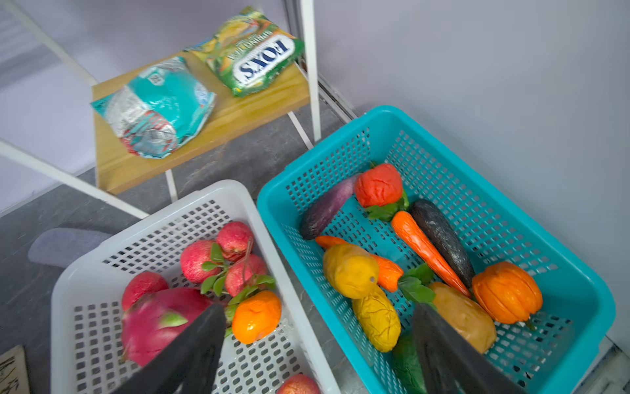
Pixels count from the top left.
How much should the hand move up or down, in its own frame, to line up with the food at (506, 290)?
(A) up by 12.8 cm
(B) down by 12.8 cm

B

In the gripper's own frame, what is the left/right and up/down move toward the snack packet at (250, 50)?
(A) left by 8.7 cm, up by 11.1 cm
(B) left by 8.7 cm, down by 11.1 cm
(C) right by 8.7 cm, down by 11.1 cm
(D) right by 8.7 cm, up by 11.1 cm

A

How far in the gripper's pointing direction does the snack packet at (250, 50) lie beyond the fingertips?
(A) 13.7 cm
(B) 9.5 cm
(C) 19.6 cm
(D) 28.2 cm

D

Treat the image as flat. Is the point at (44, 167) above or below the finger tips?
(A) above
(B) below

A

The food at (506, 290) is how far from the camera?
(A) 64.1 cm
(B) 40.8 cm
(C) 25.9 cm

C

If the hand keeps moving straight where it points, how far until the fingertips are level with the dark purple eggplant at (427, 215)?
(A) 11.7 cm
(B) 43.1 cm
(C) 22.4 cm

C

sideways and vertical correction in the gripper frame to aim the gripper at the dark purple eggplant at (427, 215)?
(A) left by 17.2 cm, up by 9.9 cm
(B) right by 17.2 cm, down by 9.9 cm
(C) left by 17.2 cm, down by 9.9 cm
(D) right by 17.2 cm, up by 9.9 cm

B

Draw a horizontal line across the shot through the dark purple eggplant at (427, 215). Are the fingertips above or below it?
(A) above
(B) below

B

